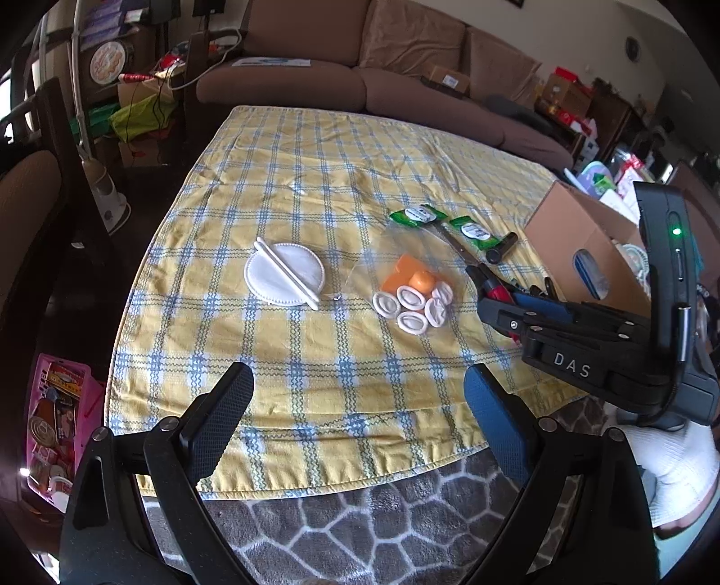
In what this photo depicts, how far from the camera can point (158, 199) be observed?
79.5 cm

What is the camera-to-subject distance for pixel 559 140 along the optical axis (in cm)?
116.7

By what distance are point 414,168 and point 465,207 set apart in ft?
0.284

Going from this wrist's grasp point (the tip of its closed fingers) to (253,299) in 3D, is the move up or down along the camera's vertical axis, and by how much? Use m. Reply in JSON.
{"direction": "up", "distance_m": 0.029}

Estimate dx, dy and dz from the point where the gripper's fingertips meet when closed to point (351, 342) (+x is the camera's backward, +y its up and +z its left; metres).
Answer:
(-0.045, 0.002, 0.004)

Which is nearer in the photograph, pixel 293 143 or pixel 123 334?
pixel 123 334

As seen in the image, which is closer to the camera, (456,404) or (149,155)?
(456,404)

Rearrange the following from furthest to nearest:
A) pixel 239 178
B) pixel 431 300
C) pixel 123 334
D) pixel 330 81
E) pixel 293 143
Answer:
pixel 330 81
pixel 293 143
pixel 239 178
pixel 431 300
pixel 123 334

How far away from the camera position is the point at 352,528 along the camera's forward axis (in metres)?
0.107

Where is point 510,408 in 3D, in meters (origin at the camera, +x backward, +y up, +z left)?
(-0.076, -0.039, -0.050)

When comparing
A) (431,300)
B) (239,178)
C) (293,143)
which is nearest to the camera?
(431,300)

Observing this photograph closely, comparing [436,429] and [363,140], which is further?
[363,140]

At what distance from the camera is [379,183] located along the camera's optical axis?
0.981 ft

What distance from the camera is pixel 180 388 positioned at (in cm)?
13.0

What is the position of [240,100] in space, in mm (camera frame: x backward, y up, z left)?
(-743, 666, 410)

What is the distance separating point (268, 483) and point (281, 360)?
0.073m

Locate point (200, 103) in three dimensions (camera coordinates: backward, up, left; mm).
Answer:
(-733, 693, 582)

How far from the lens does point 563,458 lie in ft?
0.162

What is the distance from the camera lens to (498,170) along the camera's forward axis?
45.4cm

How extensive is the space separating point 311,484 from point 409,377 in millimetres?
88

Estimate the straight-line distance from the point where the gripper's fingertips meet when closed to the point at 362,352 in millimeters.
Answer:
43

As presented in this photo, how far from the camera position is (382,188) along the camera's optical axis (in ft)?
0.963

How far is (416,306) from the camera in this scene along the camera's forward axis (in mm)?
198

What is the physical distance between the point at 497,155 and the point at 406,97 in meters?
0.552

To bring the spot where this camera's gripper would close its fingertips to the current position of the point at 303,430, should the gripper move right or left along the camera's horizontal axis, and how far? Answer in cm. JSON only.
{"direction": "left", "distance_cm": 3.0}

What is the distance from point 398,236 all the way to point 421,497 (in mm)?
209

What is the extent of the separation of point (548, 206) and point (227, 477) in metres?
0.407
